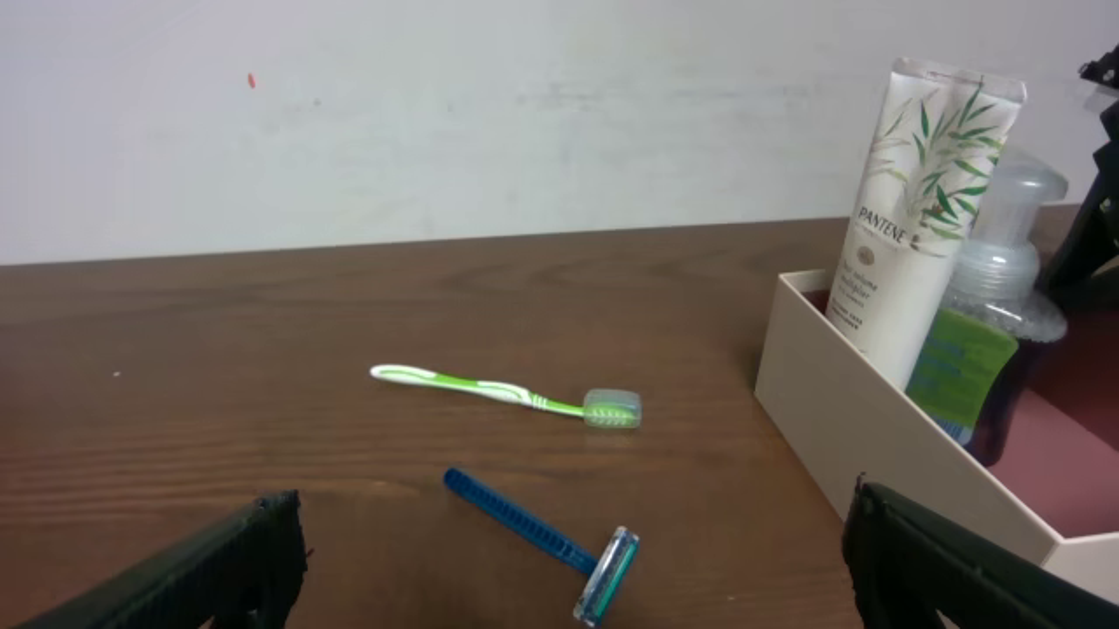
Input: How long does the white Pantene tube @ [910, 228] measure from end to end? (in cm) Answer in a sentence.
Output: The longest side of the white Pantene tube @ [910, 228] is approximately 12.7 centimeters.
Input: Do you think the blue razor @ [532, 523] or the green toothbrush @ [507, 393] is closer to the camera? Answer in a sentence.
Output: Depth-wise, of the blue razor @ [532, 523] and the green toothbrush @ [507, 393], the nearer is the blue razor.
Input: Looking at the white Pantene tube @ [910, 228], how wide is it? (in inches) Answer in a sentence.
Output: The physical width of the white Pantene tube @ [910, 228] comes out to 2.0 inches.
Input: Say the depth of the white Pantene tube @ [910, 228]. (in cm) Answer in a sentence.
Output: The estimated depth of the white Pantene tube @ [910, 228] from the camera is 24.9 centimeters.
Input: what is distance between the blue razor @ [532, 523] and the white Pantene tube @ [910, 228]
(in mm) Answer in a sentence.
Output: Measured point to point, the blue razor @ [532, 523] and the white Pantene tube @ [910, 228] are 225 millimeters apart.
